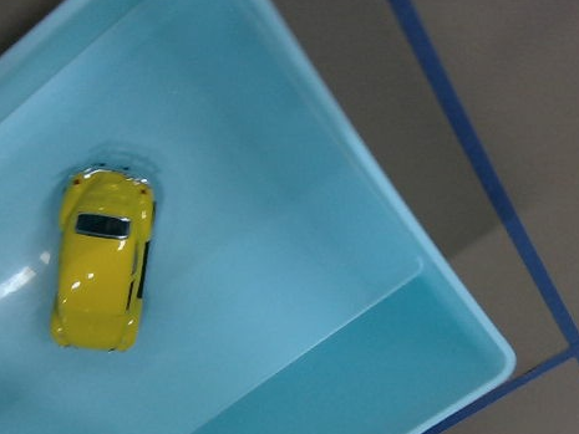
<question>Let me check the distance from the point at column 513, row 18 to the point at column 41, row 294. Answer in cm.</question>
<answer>30.5</answer>
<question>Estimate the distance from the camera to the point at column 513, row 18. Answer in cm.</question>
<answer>30.9</answer>
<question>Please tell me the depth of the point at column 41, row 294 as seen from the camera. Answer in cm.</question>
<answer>33.5</answer>
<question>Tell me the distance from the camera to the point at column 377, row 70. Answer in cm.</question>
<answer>31.2</answer>
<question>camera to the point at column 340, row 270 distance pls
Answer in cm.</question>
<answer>35.1</answer>
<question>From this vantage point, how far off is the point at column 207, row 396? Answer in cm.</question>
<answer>37.6</answer>
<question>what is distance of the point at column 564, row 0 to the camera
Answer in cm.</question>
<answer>30.8</answer>
